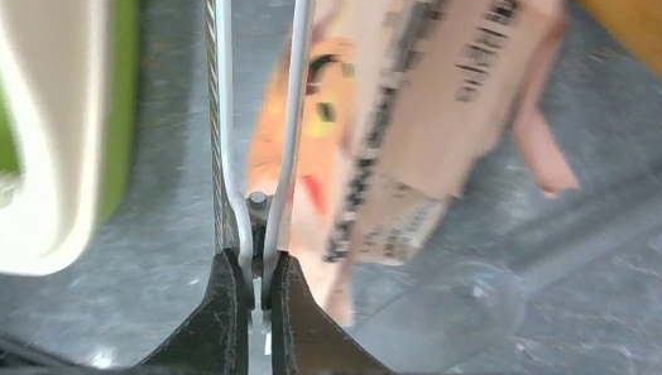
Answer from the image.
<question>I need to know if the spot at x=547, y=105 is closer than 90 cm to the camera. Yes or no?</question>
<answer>Yes</answer>
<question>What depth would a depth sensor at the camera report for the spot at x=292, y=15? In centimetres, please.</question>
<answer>38.5 cm</answer>
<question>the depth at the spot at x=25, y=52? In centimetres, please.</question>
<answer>30.1 cm</answer>
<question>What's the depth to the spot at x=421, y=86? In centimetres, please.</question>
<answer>23.9 cm</answer>
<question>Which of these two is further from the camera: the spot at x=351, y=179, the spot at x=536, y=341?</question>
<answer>The spot at x=536, y=341</answer>
